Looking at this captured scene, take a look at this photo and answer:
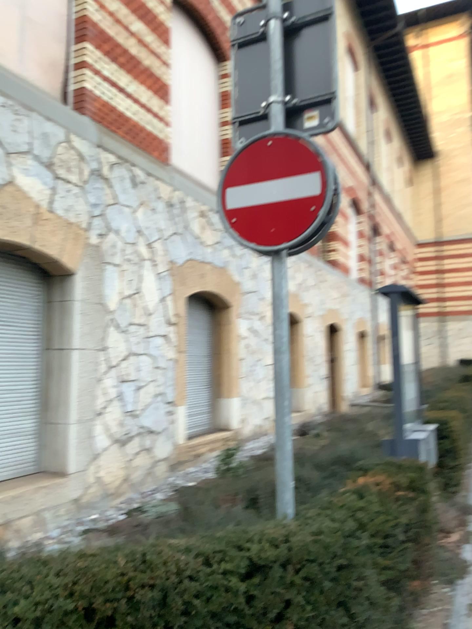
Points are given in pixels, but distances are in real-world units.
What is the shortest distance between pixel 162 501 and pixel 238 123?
307cm

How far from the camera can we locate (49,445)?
15.4 ft

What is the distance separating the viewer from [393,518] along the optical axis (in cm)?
261

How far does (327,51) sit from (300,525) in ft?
7.05

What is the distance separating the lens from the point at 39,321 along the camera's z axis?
4773mm

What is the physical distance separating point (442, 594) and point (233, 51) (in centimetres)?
344

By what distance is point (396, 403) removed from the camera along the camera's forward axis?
400cm

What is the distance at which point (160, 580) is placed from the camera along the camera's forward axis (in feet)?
5.32

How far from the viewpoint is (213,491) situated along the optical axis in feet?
14.3

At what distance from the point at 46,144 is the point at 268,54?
2756mm

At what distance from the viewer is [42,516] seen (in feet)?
13.8

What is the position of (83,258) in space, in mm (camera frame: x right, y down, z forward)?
(-1400, -460, 4809)

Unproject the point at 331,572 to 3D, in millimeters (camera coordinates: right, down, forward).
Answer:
(370, 1012, 1986)

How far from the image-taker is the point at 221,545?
184 cm

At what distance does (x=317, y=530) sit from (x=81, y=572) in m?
0.95

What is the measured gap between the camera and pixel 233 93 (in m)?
2.76

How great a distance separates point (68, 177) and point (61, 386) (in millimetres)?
1907

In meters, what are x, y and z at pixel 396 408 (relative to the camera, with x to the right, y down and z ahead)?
(1.24, 0.77, 4.01)
